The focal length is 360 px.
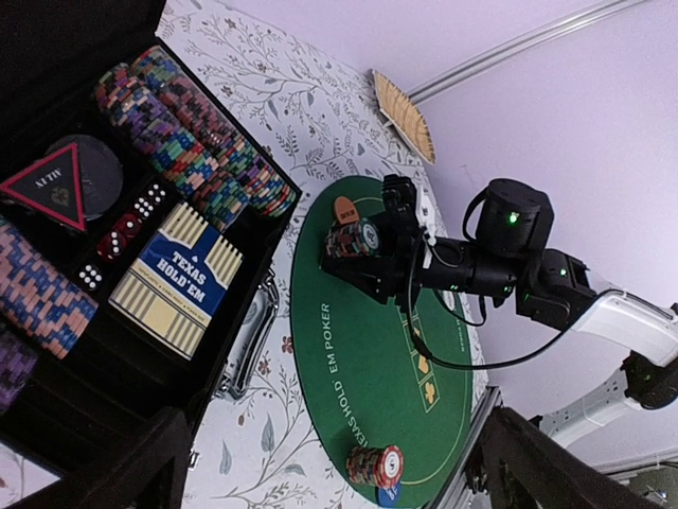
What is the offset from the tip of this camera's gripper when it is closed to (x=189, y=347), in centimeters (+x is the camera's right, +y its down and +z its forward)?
(-9.5, 1.1, 12.0)

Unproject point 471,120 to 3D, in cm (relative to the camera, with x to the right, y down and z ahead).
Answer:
(31.3, -29.7, 75.7)

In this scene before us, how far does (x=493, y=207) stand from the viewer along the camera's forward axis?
12.34 inches

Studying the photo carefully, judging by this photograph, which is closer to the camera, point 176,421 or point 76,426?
point 176,421

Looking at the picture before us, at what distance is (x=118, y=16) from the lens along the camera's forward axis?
189 millimetres

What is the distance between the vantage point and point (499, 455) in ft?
0.268

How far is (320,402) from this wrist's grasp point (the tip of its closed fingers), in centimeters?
24.4

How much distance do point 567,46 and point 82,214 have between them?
2.951 feet

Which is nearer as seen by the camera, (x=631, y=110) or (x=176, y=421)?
(x=176, y=421)

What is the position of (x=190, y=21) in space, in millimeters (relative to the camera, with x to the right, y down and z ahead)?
(-164, -255, 328)

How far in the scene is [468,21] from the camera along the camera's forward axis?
57.1cm

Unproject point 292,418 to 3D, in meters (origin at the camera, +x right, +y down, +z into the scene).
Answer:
(-0.037, 0.147, 0.290)

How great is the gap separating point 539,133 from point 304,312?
2.144 feet

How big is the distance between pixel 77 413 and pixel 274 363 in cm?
17.1

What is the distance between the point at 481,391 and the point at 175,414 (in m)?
0.722

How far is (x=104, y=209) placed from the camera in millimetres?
202

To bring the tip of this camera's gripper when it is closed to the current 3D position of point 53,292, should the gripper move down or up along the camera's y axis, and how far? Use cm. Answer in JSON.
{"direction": "up", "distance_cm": 3.1}

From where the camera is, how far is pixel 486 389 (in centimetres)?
72.9

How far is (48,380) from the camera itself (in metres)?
0.146

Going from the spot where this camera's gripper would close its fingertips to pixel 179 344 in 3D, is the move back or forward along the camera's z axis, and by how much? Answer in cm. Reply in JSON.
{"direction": "forward", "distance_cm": 11.5}

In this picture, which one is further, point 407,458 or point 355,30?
point 355,30

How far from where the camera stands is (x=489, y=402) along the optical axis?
69.8cm

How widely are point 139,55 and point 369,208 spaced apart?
0.355m

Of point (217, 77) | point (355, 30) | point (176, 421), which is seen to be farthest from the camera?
point (355, 30)

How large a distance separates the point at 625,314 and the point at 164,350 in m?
0.436

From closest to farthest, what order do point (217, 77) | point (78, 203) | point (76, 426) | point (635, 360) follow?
point (76, 426), point (78, 203), point (217, 77), point (635, 360)

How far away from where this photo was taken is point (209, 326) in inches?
9.04
